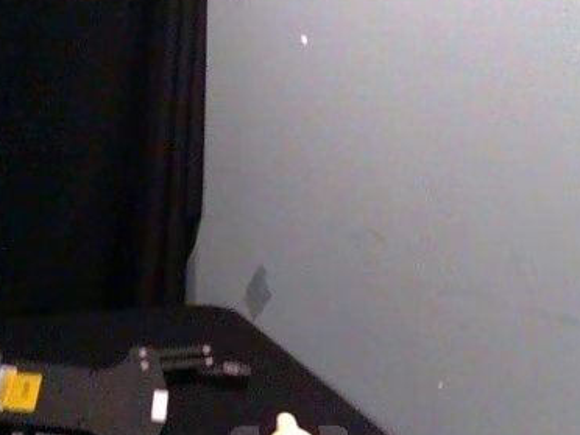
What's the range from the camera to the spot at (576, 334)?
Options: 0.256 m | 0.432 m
0.432 m

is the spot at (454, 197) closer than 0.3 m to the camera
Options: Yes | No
No

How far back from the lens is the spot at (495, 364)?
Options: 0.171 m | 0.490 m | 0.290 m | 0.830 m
0.490 m

